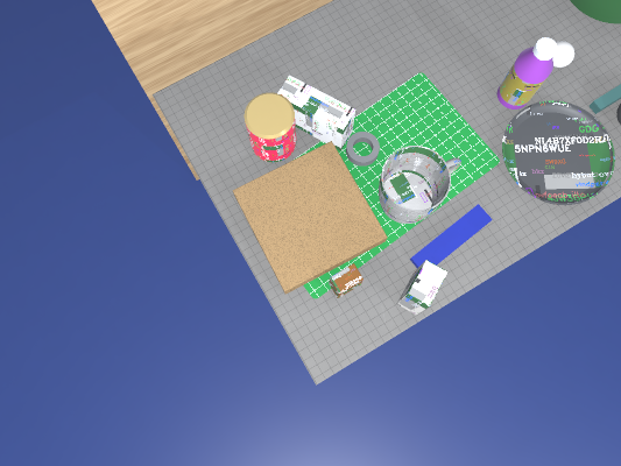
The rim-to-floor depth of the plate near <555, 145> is 1 centimeter.
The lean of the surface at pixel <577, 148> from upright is 90°.
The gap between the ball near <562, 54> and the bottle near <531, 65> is 5 centimeters.
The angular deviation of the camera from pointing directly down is 13°.
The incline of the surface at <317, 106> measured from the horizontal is 1°.
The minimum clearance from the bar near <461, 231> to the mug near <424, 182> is 3 centimeters.
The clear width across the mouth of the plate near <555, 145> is 17 centimeters.
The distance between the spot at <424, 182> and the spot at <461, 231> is 10 centimeters.
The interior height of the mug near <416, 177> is 10 centimeters.
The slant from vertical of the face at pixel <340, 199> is 90°.
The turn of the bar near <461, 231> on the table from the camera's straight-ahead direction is 53°.
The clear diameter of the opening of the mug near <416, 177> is 9 centimeters.
